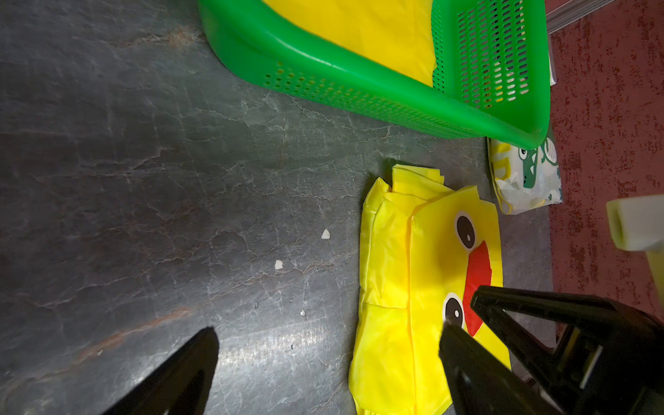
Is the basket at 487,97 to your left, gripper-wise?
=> No.
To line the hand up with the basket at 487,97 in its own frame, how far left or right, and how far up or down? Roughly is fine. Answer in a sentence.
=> To center the basket at 487,97 on the tool axis, the gripper moves 20 centimeters right and 7 centimeters up.
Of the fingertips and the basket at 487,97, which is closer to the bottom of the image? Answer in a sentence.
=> The fingertips are closer to the bottom edge than the basket at 487,97.
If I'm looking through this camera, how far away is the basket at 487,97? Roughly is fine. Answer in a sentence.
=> Relative to the camera, the basket at 487,97 sits at a depth of 30 centimeters.
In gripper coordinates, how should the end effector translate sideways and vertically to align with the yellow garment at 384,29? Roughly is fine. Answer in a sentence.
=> The sideways and vertical offset from the gripper's axis to the yellow garment at 384,29 is 5 centimeters right and 13 centimeters up.
